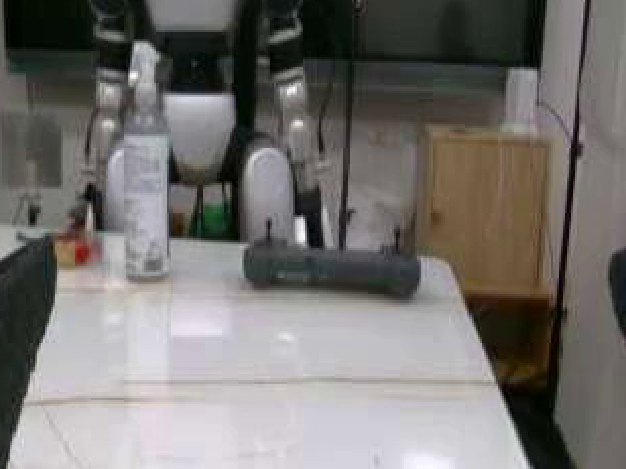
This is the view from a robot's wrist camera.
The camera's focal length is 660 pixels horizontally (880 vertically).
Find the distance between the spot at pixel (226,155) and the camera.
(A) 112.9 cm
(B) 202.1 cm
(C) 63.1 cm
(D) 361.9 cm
A
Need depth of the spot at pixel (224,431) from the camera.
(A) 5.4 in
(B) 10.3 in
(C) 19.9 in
C
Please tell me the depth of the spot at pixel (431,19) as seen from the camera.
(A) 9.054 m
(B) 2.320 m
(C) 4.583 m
B
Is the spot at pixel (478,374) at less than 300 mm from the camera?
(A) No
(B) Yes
A
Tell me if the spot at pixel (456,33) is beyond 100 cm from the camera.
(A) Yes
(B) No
A
